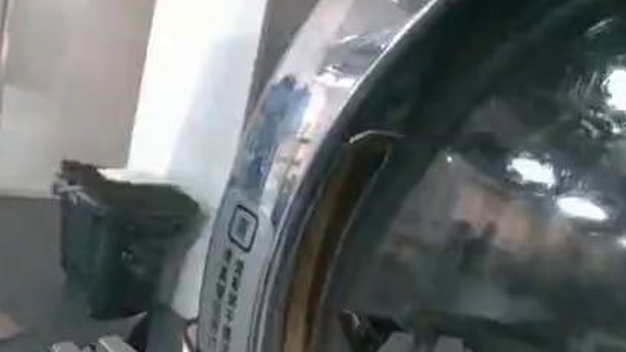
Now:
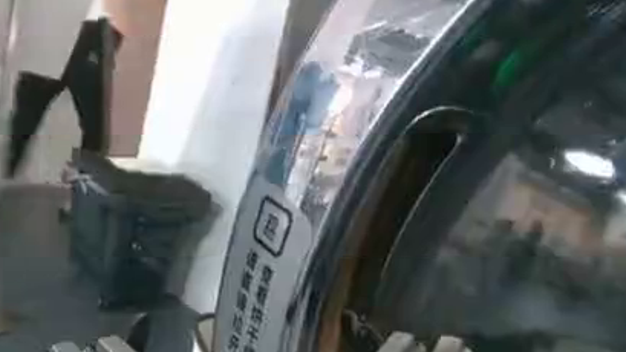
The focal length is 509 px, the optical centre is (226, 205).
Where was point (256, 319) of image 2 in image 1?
[229, 302]
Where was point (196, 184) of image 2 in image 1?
[184, 194]
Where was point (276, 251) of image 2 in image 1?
[244, 246]
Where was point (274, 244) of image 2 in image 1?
[243, 239]
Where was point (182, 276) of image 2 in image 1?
[172, 284]
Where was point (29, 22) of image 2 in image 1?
[21, 39]
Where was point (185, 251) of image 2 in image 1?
[175, 259]
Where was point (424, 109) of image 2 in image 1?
[355, 129]
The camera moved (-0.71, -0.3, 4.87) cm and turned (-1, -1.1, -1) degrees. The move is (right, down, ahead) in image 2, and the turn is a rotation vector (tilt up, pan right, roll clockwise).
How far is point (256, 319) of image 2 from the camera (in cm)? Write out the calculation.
Match in image 1: (229, 302)
Lens distortion: small
With the camera's turn undone = (229, 302) rotated by (1, 1.1, 1) degrees = (237, 293)
Disparity in y = 293 - 319 = -26 px
Pixels from centre = 293 - 205 = 88 px
Depth = (focal length × move down - pixels from centre × move ahead) / disparity = (509 × (-0.3) - 88 × 4.87) / (-26) = (-152.7 - 428.56) / (-26) = -581.26 / (-26) = 22.4 cm
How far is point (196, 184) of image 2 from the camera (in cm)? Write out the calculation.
Match in image 1: (184, 194)
Lens distortion: small
With the camera's turn undone = (184, 194) rotated by (1, 1.1, 1) degrees = (194, 184)
Disparity in x = 194 - 196 = -2 px, too small to triangulate
Estimated depth ≈ 167.1 cm
